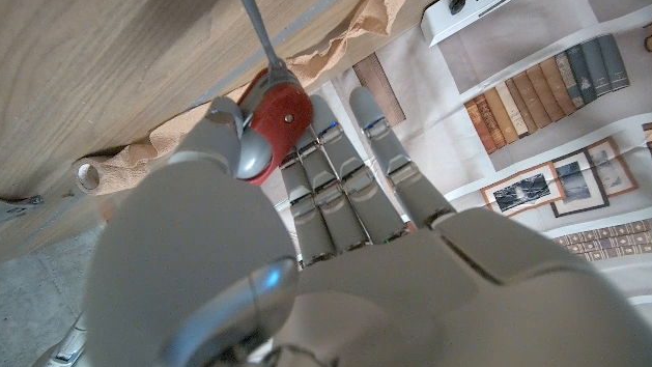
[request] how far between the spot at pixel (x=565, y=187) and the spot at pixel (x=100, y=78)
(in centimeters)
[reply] Roughly 67.5 centimeters
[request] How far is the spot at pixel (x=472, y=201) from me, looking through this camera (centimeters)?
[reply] Roughly 48.4 centimeters
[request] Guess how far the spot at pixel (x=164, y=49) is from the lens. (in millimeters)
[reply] Roughly 198 millimeters
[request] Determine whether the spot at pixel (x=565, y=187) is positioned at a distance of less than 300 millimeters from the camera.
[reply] Nope
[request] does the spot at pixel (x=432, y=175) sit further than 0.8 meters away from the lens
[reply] Nope
